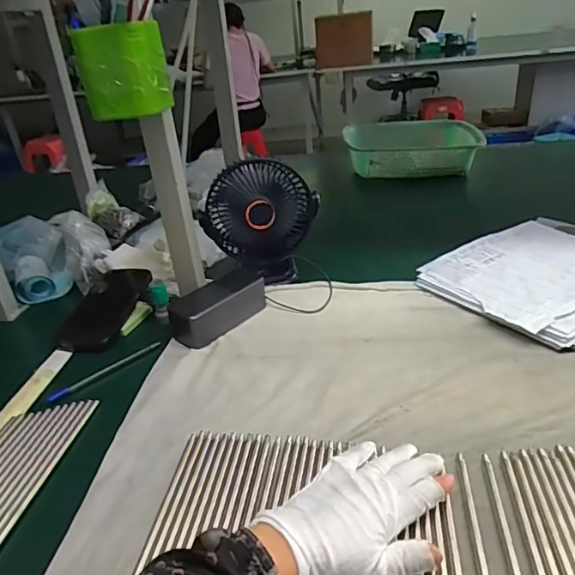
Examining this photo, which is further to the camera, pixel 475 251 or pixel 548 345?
pixel 475 251

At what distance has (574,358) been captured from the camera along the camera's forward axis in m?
0.54

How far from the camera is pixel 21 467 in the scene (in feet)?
1.63

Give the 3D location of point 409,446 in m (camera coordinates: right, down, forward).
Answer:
(0.109, 0.142, 0.446)

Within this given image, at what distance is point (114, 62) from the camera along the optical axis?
48.2 cm

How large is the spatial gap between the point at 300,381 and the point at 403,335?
145 millimetres

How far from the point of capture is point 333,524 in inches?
13.68

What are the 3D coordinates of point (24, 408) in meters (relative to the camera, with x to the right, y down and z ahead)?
(-0.296, 0.137, 0.564)

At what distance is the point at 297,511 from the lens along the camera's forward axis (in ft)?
1.19

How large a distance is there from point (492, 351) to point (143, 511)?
397mm

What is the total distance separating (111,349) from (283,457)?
1.003 feet

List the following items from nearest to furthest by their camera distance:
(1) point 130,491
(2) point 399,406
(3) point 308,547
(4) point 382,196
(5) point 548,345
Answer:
(3) point 308,547 → (1) point 130,491 → (2) point 399,406 → (5) point 548,345 → (4) point 382,196

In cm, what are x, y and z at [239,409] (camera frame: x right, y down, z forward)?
(-5.0, 12.8, 52.4)

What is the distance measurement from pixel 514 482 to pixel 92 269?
661 millimetres

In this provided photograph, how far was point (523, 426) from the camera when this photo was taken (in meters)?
0.47

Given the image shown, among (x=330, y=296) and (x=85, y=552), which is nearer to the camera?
(x=85, y=552)

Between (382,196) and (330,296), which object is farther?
(382,196)

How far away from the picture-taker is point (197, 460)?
0.46 m

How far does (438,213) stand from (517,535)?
923 mm

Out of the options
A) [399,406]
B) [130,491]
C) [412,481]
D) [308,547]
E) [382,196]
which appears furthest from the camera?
[382,196]

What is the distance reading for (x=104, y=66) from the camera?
0.48 meters

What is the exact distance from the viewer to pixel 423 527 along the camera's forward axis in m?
0.38

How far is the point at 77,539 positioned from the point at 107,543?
0.97 inches
